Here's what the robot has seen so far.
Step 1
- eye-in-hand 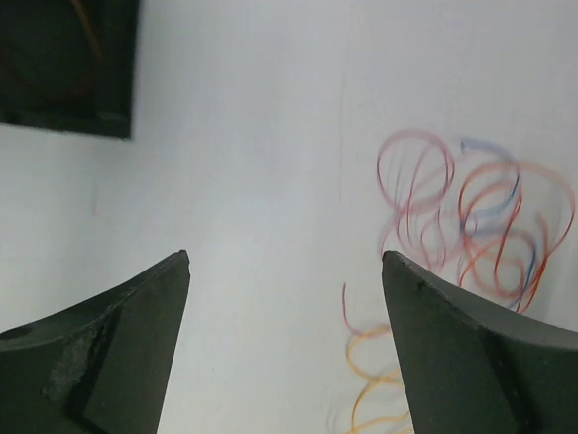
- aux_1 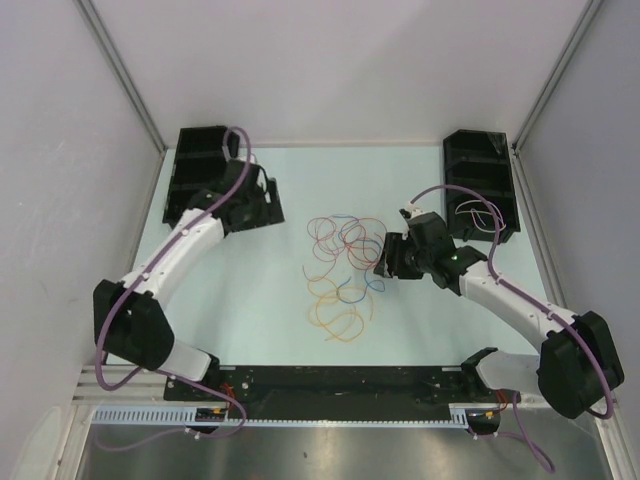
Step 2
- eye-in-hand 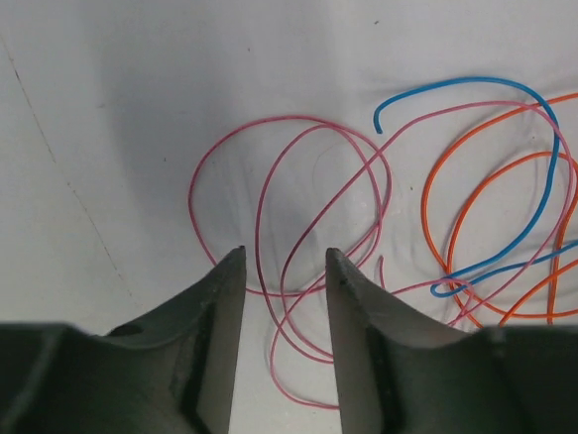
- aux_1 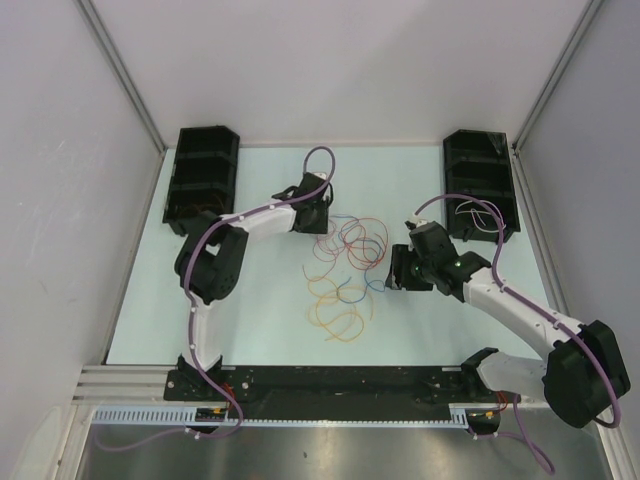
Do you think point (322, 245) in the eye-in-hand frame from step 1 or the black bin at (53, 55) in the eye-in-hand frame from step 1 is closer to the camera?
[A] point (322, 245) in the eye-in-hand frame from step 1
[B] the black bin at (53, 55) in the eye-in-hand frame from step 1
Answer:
[B]
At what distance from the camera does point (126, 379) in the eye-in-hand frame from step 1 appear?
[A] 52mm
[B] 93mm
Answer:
[B]
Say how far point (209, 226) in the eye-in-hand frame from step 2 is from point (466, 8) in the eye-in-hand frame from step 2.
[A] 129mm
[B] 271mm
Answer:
[A]
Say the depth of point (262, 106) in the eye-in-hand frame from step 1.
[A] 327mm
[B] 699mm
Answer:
[A]
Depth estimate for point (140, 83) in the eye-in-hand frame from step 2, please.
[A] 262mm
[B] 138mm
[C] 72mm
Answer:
[B]
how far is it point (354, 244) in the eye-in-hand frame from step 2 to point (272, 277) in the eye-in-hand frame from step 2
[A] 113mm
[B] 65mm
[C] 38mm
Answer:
[C]
